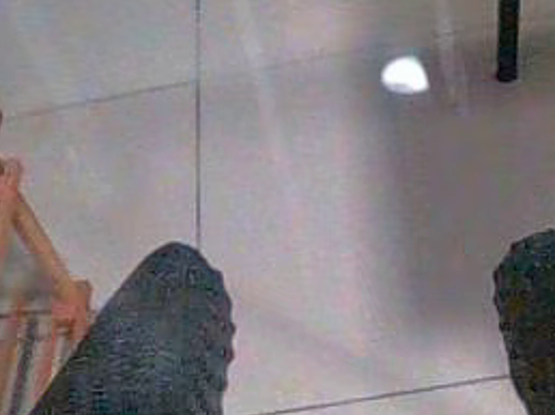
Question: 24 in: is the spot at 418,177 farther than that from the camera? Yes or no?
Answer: Yes.

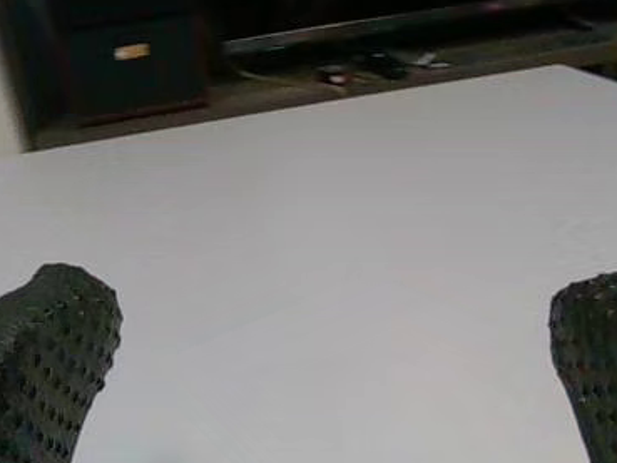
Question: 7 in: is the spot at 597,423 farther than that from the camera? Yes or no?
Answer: No.

